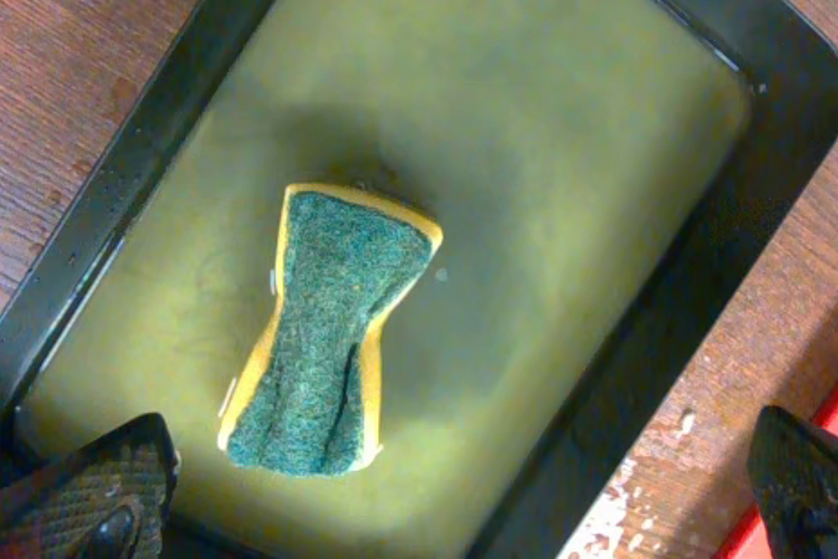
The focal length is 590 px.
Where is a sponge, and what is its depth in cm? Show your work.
Location: (359, 244)
Opposite edges: (290, 475), (369, 194)
Size in the image = √((369 − 290)² + (475 − 194)²) = 292 px
True size ≈ 9.5 cm
Depth = focal length × true size ÷ size in the image = 590 × 9.5 ÷ 292 = 19.2 cm
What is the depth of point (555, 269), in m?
0.229
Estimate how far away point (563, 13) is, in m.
0.214
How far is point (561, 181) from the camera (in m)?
0.223
